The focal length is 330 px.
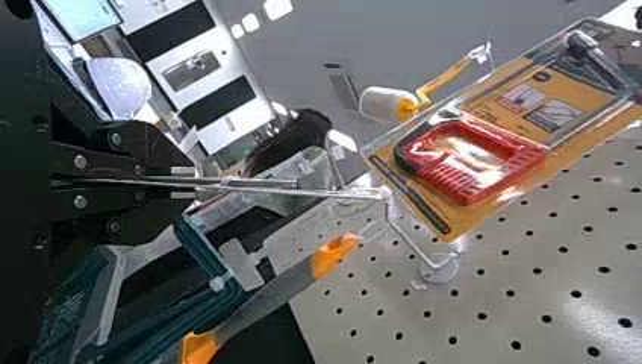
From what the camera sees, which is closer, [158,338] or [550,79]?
[158,338]

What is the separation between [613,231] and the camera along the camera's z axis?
256mm

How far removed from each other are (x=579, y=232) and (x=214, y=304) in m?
0.289

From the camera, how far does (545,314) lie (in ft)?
0.748

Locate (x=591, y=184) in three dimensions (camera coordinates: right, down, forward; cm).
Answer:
(24.4, 0.4, 30.0)

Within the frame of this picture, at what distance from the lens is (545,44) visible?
1.058 ft

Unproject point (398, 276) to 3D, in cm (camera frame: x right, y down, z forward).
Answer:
(6.9, 9.1, 30.9)

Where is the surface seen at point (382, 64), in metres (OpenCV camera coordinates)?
(0.590, -1.218, 3.448)

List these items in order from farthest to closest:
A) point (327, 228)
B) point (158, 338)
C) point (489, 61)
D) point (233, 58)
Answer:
point (233, 58) > point (489, 61) > point (327, 228) > point (158, 338)

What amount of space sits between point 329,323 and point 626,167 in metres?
0.308

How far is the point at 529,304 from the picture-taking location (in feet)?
0.783

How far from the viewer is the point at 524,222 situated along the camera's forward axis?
0.299 metres

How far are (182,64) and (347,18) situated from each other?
2.269 meters

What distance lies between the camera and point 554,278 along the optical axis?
24.6cm

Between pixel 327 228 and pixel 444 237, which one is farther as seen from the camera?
pixel 327 228

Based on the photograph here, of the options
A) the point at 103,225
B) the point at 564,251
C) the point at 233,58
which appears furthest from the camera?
the point at 233,58

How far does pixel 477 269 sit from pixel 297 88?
4.766m

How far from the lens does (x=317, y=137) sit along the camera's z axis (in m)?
1.598

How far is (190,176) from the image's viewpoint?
0.471 feet

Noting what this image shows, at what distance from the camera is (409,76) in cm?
326.4

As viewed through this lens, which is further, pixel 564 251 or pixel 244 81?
pixel 244 81

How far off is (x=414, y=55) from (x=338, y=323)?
10.426 feet

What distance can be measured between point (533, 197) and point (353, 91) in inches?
155.94
